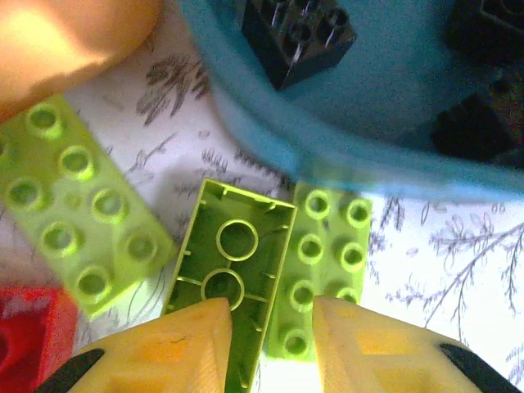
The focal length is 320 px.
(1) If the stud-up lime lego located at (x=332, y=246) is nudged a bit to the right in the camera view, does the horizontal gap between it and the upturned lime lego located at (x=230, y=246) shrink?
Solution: No.
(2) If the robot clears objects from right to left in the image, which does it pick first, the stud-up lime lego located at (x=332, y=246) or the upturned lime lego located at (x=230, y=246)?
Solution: The stud-up lime lego.
